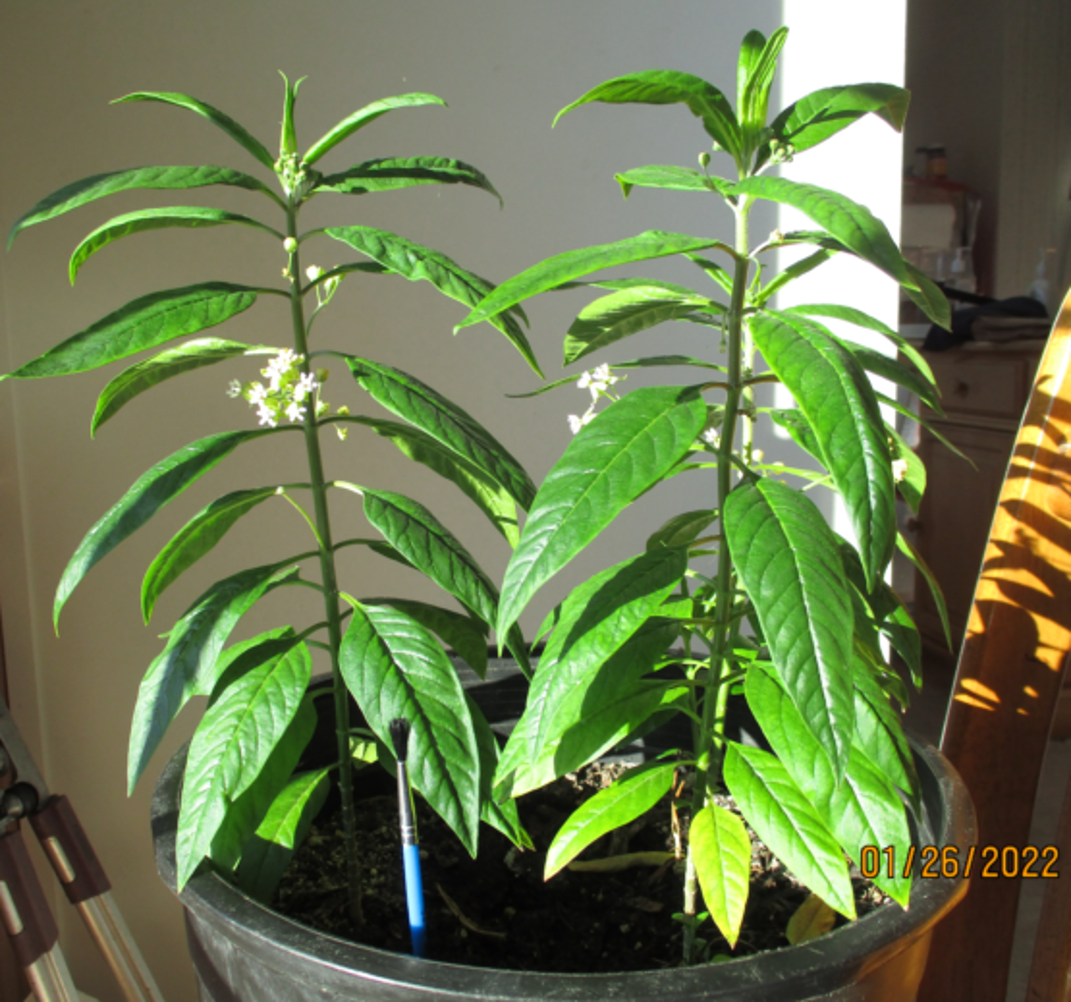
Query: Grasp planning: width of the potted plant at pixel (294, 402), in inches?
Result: about 10.3 inches
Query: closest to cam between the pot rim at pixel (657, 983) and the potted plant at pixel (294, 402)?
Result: the pot rim
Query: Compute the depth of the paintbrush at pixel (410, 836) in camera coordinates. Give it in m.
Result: about 0.725 meters
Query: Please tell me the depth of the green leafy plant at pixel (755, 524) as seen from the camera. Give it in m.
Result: about 0.635 meters
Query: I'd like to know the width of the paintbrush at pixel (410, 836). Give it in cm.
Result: about 0.8 centimeters
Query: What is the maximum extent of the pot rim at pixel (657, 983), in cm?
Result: about 38.5 centimeters
